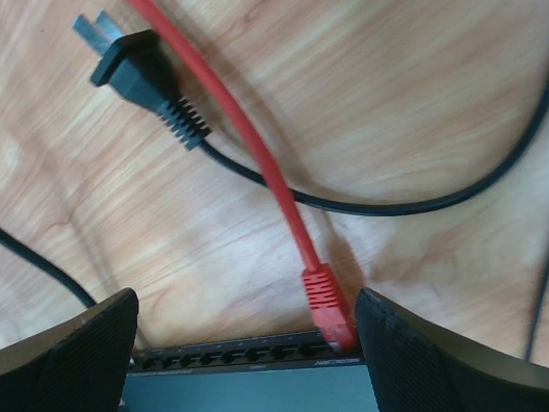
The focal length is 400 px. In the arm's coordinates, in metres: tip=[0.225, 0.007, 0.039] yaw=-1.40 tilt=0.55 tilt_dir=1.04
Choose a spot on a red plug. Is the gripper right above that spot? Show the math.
Red plug: pixel (330, 308)
Where the gripper would land: (275, 259)
Offset right in the image: about 0.029 m
Offset up in the image: about -0.005 m
Image right, in the arm's axes = (cos(yaw), sin(yaw)) = (cos(-1.40), sin(-1.40)) = (0.170, -0.985)
Image up, in the arm's axes = (-sin(yaw), cos(yaw)) = (0.985, 0.170)
Move = offset right * image right + offset up * image up = 0.029 * (0.170, -0.985) + (-0.005) * (0.985, 0.170) = (0.000, -0.029) m
Goal = tip + move = (0.225, 0.007) + (0.000, -0.029) = (0.225, -0.022) m
Distance to move = sqrt(0.000^2 + (-0.029)^2) = 0.029 m
Lined up (within 0.02 m)? 0.029 >= 0.02, so no
